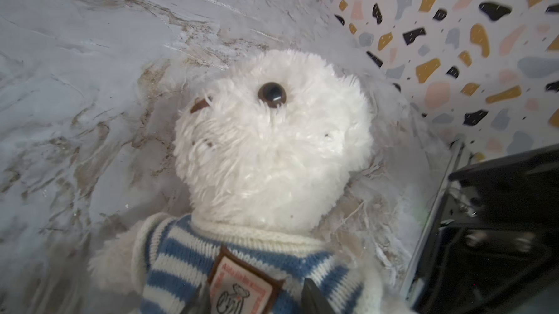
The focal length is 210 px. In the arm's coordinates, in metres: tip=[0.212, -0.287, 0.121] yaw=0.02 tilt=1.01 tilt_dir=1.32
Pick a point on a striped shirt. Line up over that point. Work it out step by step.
Striped shirt: pixel (179, 253)
Spot straight below the gripper: (253, 296)
Offset right in the image ≈ -0.032 m
Offset up in the image ≈ 0.020 m
Image right, in the arm's axes = (cos(yaw), sin(yaw)) = (cos(0.02), sin(0.02)) = (1.000, 0.020)
Image up, in the arm's axes = (-sin(yaw), cos(yaw)) = (-0.020, 1.000)
Move = offset right · image right + offset up · image up = -0.032 · (1.000, 0.020) + 0.020 · (-0.020, 1.000) = (-0.032, 0.019) m
Target = tip + move = (0.212, -0.287) + (-0.032, 0.019) = (0.180, -0.268) m
Length of the move = √((-0.032)² + 0.019²) = 0.037 m
Already lined up (within 0.02 m)? 0.037 ≥ 0.02, so no
